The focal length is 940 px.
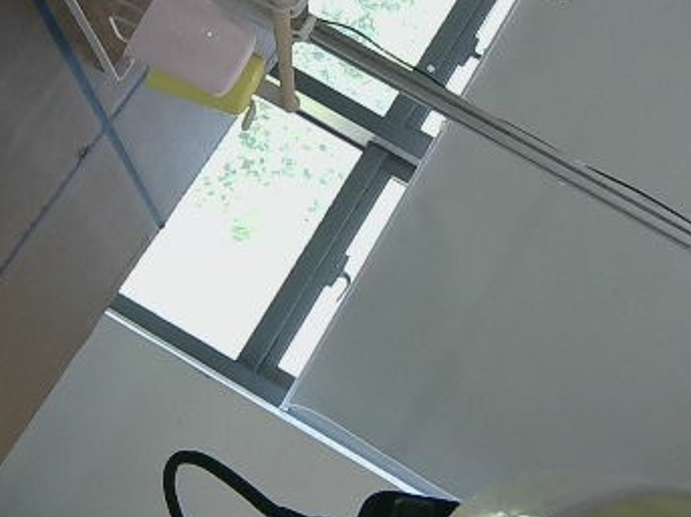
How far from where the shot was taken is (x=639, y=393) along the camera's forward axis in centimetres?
258.0

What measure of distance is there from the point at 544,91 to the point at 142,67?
185.7 cm

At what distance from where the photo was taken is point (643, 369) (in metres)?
2.585

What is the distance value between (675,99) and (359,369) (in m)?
1.187

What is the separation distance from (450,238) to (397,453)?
1.994 feet

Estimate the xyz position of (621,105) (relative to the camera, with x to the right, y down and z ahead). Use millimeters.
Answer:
(792, -439, 2644)

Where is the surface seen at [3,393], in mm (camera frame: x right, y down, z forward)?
(-407, 160, 1142)

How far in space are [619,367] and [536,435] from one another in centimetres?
29.8

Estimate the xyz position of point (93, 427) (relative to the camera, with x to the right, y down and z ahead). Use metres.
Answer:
(-0.627, 0.421, 2.388)

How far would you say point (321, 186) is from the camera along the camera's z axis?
2.861m

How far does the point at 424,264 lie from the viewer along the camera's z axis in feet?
8.581

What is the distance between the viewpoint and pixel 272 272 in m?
2.818

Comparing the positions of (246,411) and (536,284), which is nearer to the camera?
(246,411)

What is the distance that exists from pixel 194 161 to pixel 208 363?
1471 mm

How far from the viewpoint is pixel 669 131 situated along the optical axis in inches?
103.79

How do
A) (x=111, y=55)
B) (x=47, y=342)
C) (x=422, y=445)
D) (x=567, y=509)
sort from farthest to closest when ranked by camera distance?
(x=422, y=445), (x=47, y=342), (x=111, y=55), (x=567, y=509)

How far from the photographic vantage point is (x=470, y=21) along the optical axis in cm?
297.1

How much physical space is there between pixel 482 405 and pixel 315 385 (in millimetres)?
461

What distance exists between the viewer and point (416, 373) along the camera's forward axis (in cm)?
259.0

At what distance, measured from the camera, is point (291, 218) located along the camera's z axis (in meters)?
2.843

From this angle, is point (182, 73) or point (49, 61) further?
point (49, 61)

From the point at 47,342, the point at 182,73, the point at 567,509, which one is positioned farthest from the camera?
the point at 47,342

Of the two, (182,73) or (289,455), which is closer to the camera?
(182,73)
